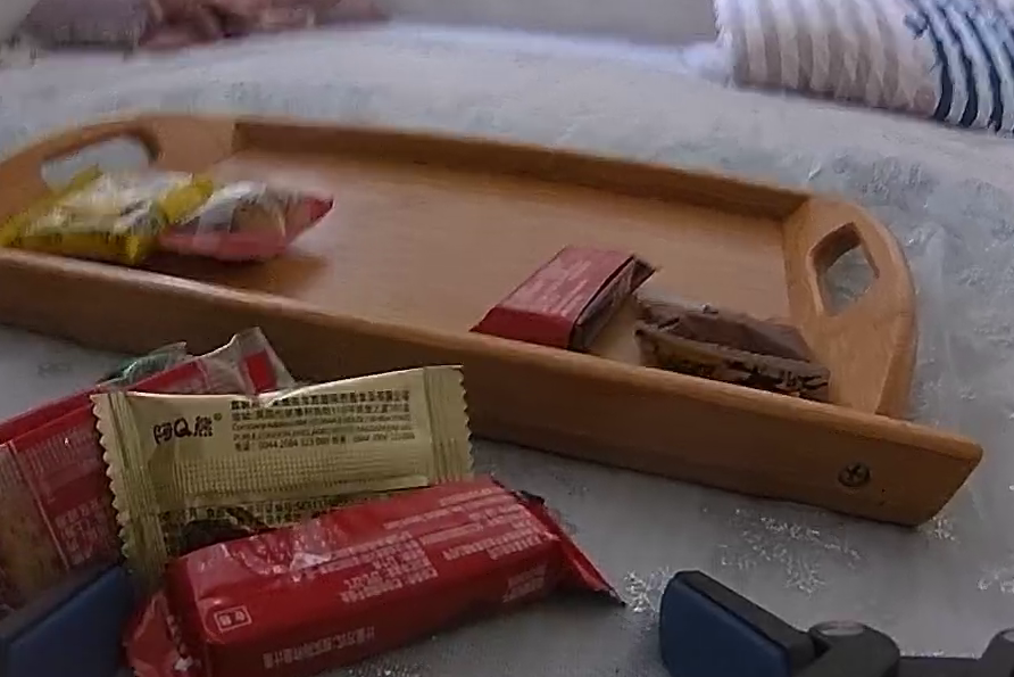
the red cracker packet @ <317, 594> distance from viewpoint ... 13.9 cm
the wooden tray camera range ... 35.4 cm
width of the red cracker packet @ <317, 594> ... 2.7 cm
